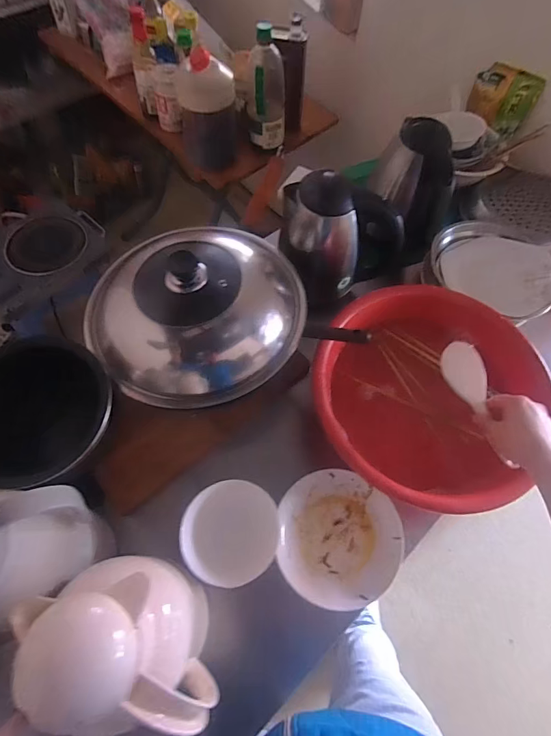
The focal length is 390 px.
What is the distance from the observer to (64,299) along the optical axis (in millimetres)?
1164

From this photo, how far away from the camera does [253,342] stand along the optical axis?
1.920 ft

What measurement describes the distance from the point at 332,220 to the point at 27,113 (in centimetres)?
160.9

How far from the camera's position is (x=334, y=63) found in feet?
3.734

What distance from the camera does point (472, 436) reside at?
57.9 cm

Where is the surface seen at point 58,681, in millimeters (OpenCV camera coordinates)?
(-161, 233, 293)

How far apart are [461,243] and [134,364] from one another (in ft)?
2.123

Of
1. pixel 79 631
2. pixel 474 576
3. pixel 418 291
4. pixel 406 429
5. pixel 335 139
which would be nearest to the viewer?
pixel 79 631

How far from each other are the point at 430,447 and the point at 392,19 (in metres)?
1.051

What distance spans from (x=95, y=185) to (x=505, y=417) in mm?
1871

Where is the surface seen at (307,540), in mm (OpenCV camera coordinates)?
(47, 247, 562)

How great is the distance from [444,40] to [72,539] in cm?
122.4

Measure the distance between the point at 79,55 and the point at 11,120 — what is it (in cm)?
46.5

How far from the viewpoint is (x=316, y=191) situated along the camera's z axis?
580 millimetres

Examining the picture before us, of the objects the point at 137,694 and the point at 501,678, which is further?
the point at 501,678

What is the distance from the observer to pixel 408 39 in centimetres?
97.2

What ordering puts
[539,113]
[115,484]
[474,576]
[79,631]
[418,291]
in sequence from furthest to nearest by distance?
[474,576] → [539,113] → [418,291] → [115,484] → [79,631]

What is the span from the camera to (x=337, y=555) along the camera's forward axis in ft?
1.815

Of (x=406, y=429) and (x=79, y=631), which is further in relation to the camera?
(x=406, y=429)

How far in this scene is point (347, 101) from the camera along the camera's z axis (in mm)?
1173

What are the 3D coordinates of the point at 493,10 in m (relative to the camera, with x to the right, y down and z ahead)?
(0.452, -0.737, 0.806)

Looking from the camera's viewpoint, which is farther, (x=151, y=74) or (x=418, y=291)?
(x=151, y=74)

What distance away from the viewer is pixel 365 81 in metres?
1.106
